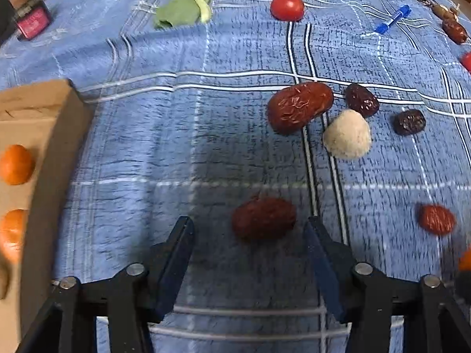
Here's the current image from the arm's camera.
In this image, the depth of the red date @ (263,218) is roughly 113 mm.
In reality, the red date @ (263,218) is 23 mm wide.
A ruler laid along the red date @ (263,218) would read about 33 mm.
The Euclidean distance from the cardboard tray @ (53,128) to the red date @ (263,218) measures 135 mm.
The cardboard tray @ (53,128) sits 111 mm from the camera.
